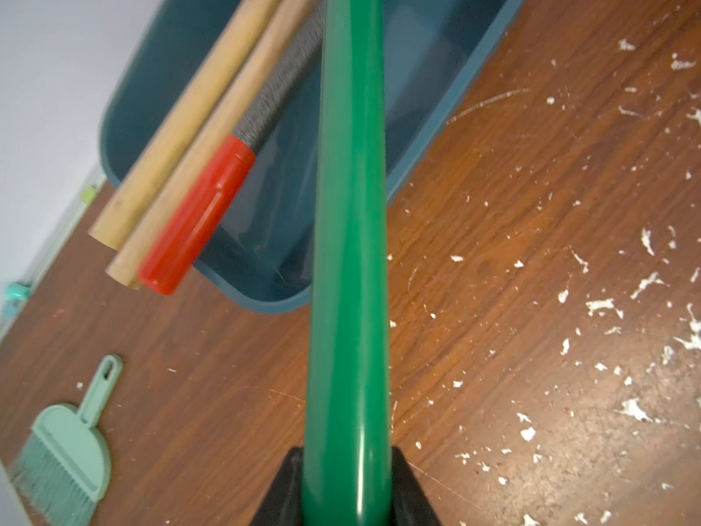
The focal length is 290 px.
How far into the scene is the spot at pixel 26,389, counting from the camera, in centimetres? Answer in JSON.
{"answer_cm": 33.0}

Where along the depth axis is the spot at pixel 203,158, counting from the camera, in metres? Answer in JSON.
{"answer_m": 0.211}

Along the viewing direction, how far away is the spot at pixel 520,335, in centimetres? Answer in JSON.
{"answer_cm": 22.2}

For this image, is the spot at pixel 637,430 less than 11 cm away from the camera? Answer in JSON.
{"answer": false}

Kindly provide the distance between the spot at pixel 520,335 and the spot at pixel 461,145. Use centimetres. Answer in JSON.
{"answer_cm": 14.8}

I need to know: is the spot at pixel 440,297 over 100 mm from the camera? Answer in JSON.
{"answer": true}

